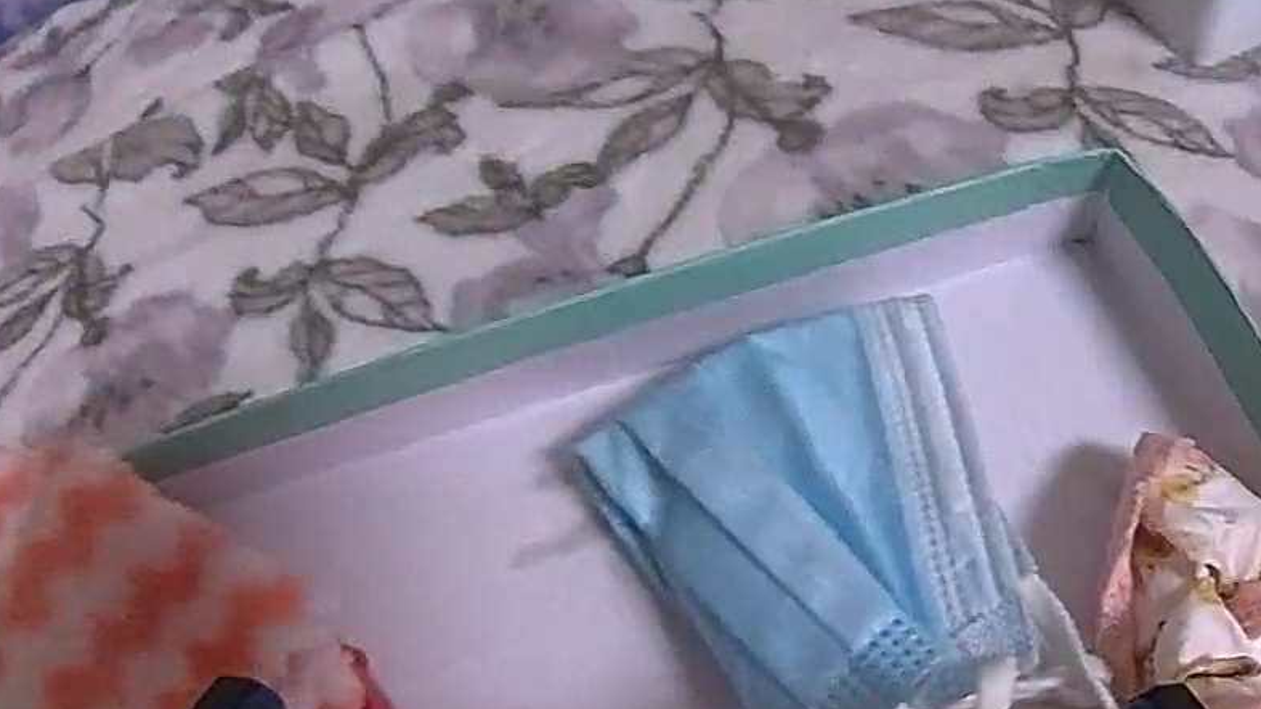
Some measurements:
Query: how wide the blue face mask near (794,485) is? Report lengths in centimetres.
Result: Maybe 6.0 cm.
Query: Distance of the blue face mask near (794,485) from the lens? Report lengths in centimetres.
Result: Looks like 17.9 cm.
